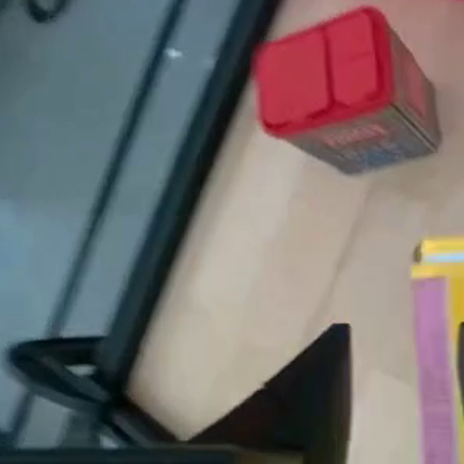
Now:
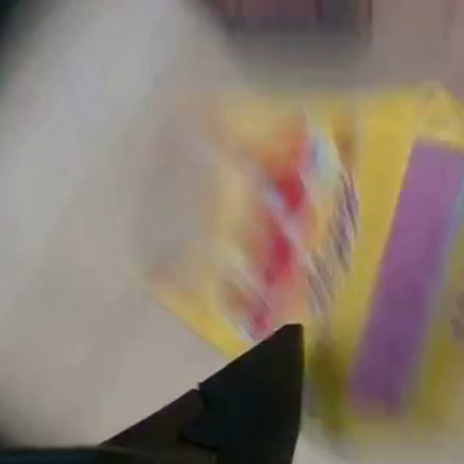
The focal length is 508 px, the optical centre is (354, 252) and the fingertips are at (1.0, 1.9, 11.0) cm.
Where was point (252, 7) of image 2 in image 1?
[357, 160]
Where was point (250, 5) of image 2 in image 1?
[355, 159]
